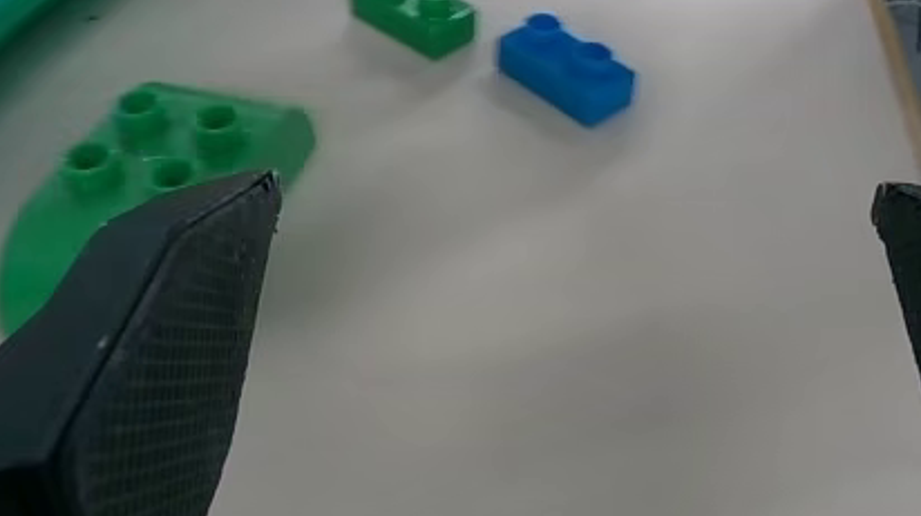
gripper aperture needed for the small block near column 575, row 72 in cm? Leave out the unit.
1.6
Tell me the distance between the camera and the larger green block near column 168, row 137. In cm, please. Leave out the unit.
16.1
